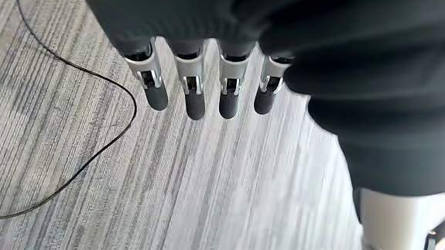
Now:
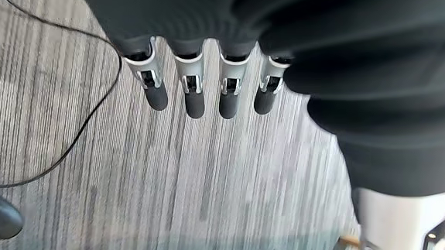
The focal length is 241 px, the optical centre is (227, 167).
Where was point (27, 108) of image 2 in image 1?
[33, 140]
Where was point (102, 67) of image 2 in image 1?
[115, 110]
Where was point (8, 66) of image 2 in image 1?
[24, 99]
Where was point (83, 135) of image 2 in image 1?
[83, 172]
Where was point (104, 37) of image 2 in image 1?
[121, 84]
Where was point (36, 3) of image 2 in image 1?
[63, 46]
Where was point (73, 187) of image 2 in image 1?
[60, 225]
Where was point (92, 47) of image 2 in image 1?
[109, 91]
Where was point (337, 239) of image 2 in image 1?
out of view
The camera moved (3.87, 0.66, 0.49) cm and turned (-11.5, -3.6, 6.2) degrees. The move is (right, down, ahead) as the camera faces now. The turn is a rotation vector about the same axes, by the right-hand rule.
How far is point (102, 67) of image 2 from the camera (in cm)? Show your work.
Same point in image 1: (115, 110)
Lens distortion: small
With the camera's turn undone = (115, 110) rotated by (11.5, 3.6, -6.2) degrees = (118, 71)
Shift in x = 118 - 102 = 16 px
Pixels from centre = 118 - 227 = -109 px
Depth = (focal length · move right - pixels from centre · move ahead) / shift = (241 · 3.87 - (-109) · 0.49) / 16 = (932.67 - (-53.41)) / 16 = 986.08 / 16 = 61.6 cm
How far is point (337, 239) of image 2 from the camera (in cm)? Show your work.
Same point in image 1: out of view, so can't triangulate
Depth ≈ 136.4 cm
